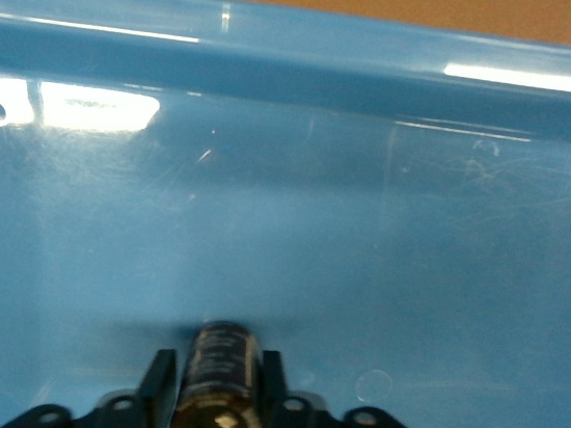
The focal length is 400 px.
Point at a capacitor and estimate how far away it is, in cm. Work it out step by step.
Position in the image: (216, 424)
Opposite edges: (179, 396), (257, 396)
Size in the image = 257 - 179 = 78 px
Actual size ≈ 2.5 cm
Distance from the camera = focal length * actual size / size in the image = 400 * 2.5 / 78 = 12.8 cm
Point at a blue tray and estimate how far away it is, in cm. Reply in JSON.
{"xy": [140, 166], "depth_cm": 14.8}
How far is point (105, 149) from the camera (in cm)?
14.6
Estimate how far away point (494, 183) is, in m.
0.150
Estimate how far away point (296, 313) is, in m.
0.164
